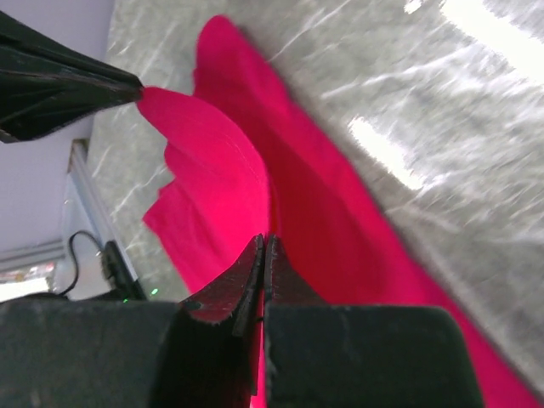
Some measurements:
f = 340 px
Operator: How far does the camera sit from the surface at column 141, row 44?
[a] 65cm
[b] 35cm
Robot: [b]
Operator: Which lies at a shorter distance from the camera: the surface at column 76, row 111 or the surface at column 513, row 208?
[a] the surface at column 76, row 111
[b] the surface at column 513, row 208
Robot: [b]
Operator: Tell me how far into the scene the surface at column 9, row 184 sits, measured from the camera.
[a] 56cm
[b] 99cm
[c] 32cm
[d] 176cm
Robot: [a]
Operator: Depth estimate for the surface at column 34, row 103, please.
[a] 27cm
[b] 38cm
[c] 19cm
Robot: [c]
